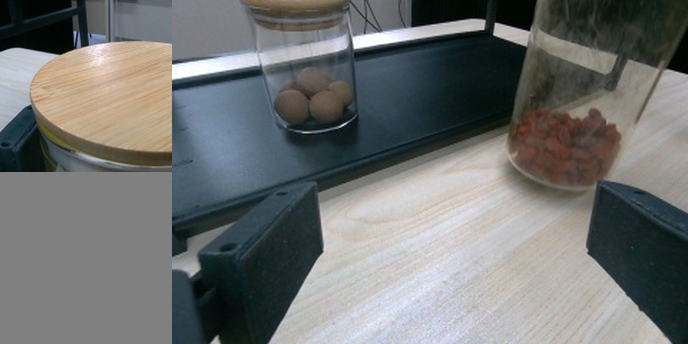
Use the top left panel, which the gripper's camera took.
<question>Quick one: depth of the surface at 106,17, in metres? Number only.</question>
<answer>1.67</answer>
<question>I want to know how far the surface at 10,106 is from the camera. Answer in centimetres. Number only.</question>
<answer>40</answer>
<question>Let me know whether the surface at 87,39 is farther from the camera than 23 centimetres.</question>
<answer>Yes</answer>
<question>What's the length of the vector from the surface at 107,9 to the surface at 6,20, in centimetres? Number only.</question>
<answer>63</answer>
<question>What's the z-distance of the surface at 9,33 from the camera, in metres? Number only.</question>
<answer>0.29</answer>
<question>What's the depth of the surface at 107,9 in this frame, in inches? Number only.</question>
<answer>65</answer>
